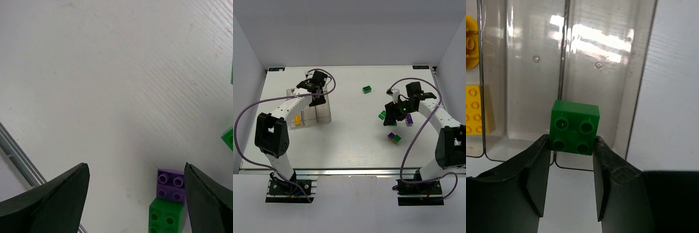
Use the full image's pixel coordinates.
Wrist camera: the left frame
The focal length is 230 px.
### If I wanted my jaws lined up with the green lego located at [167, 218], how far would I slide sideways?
right: 2.7cm

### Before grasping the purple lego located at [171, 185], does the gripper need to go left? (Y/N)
N

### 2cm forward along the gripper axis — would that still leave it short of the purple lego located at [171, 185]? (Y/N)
Y

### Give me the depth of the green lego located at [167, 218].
about 21.9cm

